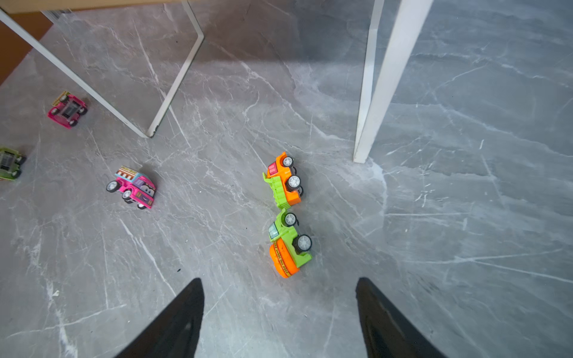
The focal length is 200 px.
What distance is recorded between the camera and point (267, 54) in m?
0.31

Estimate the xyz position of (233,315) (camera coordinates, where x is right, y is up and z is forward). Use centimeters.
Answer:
(-4.1, -12.1, 18.2)

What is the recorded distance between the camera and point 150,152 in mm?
275

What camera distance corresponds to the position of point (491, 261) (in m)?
0.17

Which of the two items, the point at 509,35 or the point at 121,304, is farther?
the point at 509,35

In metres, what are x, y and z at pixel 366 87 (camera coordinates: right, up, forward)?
(0.109, 0.101, 0.252)

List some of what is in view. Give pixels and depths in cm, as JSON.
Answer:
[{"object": "orange truck", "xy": [283, 180], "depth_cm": 19.6}, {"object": "upright pink car", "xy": [133, 187], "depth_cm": 22.2}, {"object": "green mixer", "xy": [288, 245], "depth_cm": 17.3}]

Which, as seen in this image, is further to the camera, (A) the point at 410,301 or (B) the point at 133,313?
(B) the point at 133,313

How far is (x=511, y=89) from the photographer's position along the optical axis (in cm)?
22.0

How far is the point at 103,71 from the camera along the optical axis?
37.2 cm

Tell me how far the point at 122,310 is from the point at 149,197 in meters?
0.11

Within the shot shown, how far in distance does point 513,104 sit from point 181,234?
0.38 m

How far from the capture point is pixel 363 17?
1.006ft

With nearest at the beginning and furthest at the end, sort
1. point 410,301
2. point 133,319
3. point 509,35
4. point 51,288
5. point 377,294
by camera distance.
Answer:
point 377,294 < point 410,301 < point 133,319 < point 51,288 < point 509,35

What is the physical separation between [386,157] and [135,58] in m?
0.45

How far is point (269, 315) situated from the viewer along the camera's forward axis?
0.18 m

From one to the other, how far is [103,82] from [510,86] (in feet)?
1.93

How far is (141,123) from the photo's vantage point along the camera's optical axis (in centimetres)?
30.0
